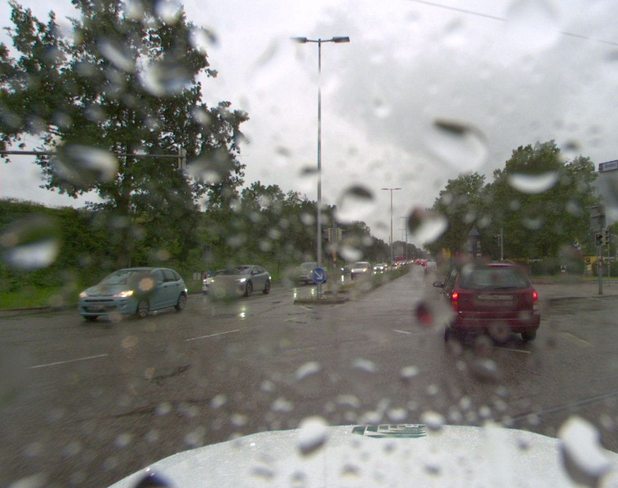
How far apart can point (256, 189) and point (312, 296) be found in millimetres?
52475

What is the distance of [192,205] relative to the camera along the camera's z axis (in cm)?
3105

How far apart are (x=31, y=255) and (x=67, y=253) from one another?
2.75 m

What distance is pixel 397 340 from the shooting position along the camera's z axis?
26.5ft

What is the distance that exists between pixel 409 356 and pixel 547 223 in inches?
1911

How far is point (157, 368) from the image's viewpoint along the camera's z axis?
279 inches

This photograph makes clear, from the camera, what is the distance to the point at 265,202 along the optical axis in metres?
69.6

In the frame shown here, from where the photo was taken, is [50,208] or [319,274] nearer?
[319,274]

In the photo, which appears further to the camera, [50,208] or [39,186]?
[50,208]

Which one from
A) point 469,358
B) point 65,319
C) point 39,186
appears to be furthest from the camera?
point 39,186

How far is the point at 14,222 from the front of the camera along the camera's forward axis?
116 feet

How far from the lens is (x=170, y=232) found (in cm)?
3019

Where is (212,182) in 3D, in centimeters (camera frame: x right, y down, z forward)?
(-732, -485, 3818)

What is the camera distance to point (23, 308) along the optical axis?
19006mm

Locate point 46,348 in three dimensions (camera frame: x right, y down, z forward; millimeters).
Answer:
(-4736, 1927, 9250)

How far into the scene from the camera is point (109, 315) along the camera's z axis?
45.0ft

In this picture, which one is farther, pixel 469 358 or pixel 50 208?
pixel 50 208

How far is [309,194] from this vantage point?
17928mm

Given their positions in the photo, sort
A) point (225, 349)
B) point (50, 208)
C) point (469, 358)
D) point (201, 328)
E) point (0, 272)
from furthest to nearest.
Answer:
point (50, 208), point (0, 272), point (201, 328), point (225, 349), point (469, 358)

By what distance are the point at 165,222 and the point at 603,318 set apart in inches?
960

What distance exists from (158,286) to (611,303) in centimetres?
1529

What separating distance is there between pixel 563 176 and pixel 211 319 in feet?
158

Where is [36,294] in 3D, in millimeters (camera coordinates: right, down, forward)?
(-12665, 2405, 24003)
